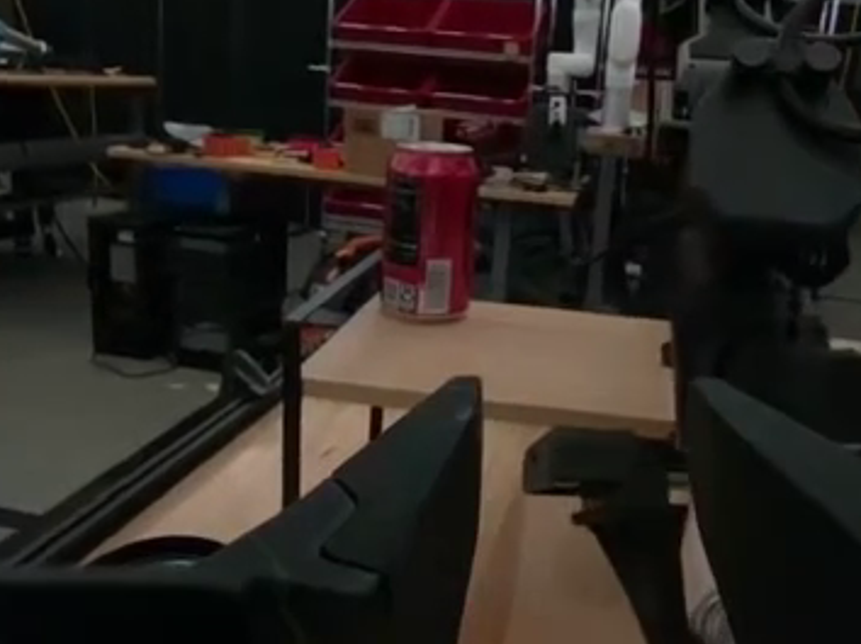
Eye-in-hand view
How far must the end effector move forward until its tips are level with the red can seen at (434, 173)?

43.6 cm

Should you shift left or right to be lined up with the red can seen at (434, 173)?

left

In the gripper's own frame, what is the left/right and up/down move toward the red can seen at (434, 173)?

6.9 cm to the left, then 5.9 cm down

